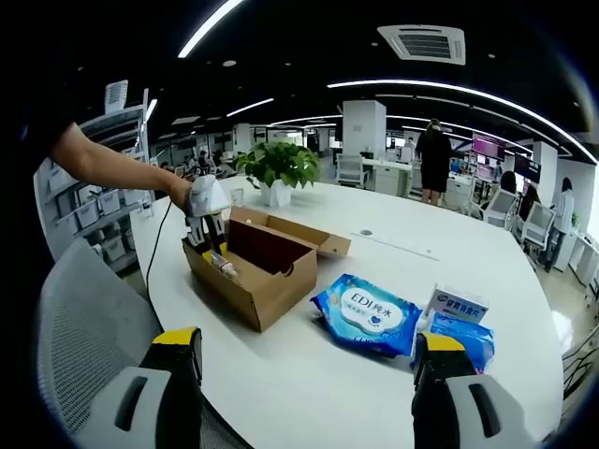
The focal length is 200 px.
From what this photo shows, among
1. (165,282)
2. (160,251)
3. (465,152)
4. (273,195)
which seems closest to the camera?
(165,282)

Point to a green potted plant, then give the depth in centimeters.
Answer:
(278,166), 77.5 centimeters

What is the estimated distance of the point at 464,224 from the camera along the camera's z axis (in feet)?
2.337

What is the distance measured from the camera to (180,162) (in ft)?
16.038

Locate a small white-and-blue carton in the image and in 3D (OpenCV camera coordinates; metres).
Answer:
(457, 306), at (0.263, 0.116, 0.262)

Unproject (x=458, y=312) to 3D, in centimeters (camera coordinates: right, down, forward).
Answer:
(26.8, 13.0, 26.1)

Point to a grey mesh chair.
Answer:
[79, 327]

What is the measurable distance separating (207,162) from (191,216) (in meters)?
6.070

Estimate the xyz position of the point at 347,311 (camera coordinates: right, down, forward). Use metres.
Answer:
(0.064, 0.115, 0.297)

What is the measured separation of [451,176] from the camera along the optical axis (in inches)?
98.87

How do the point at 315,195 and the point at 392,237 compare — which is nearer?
the point at 392,237

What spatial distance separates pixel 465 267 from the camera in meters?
0.423

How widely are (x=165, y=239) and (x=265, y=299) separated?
1.935ft

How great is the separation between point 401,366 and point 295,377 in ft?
0.508

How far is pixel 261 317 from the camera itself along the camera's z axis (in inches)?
11.09

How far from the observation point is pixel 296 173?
0.801 meters

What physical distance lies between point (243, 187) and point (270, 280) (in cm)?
121.0

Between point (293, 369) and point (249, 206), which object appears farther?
point (249, 206)

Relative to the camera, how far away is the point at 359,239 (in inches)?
23.07

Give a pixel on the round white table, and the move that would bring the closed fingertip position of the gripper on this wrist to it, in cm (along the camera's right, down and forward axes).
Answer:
[394,282], offset (18.0, 3.7, 27.5)

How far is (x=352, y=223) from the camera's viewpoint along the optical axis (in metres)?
0.701
